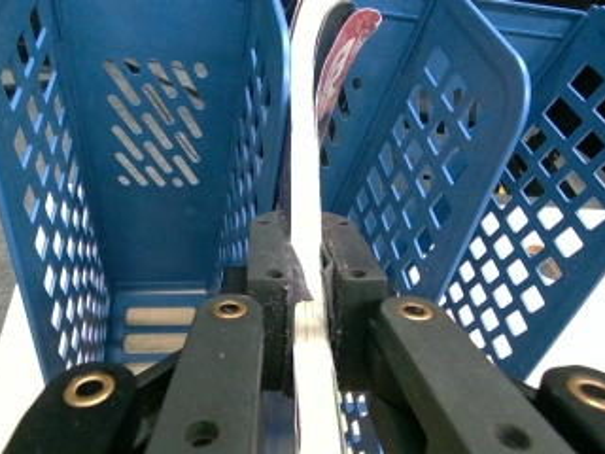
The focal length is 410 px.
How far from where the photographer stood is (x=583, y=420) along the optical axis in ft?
0.183

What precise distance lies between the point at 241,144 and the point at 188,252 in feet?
0.481

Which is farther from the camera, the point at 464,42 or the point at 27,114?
the point at 464,42

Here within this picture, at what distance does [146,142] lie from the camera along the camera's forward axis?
0.739ft

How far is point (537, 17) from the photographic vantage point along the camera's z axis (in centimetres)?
21.0

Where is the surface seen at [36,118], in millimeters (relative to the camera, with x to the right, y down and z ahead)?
(-98, -40, 143)

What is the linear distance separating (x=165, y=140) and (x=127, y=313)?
17.6 cm

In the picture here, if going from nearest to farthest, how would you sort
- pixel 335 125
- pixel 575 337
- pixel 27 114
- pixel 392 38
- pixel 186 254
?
pixel 27 114 → pixel 392 38 → pixel 335 125 → pixel 186 254 → pixel 575 337

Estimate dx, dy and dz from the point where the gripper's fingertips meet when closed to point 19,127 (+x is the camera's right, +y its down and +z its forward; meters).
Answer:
(-0.092, -0.040, 0.013)

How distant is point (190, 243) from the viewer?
309 mm

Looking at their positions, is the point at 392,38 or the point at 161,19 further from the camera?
the point at 392,38

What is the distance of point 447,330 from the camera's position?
70 millimetres

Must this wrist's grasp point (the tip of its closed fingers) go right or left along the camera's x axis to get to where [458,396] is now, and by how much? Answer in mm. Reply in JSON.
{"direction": "right", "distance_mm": 22}

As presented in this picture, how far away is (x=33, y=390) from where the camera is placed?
0.284m

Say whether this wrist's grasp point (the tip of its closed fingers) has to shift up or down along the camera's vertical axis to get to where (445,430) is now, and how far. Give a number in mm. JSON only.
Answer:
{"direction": "down", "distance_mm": 18}

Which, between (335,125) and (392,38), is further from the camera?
(335,125)

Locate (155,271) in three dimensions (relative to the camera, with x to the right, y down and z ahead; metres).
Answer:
(-0.122, 0.037, 0.332)

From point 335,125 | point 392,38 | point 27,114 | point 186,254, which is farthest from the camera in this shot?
point 186,254

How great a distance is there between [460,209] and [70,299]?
0.609ft

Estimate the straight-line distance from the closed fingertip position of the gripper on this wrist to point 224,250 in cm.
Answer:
15.9

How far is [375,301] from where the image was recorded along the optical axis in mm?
83

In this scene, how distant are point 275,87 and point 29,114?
0.293 ft

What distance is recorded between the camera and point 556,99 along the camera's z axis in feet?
0.755

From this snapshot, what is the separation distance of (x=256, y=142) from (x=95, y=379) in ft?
0.396

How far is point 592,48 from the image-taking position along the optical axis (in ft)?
0.690

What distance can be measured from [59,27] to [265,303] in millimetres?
162

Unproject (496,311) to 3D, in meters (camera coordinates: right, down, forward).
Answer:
(0.120, 0.052, 0.267)
